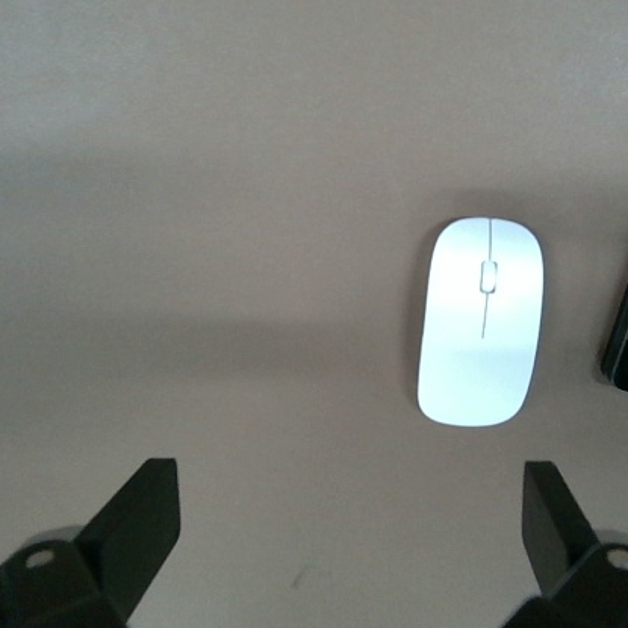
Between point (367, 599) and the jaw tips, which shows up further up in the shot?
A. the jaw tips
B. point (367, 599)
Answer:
A. the jaw tips
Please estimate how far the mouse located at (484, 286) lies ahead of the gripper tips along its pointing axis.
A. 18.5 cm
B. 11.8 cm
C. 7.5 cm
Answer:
B. 11.8 cm
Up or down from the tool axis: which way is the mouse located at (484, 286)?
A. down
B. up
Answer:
B. up
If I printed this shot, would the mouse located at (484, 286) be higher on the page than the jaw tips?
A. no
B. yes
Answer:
B. yes
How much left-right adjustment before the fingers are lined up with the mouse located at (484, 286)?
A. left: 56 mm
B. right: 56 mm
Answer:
B. right: 56 mm
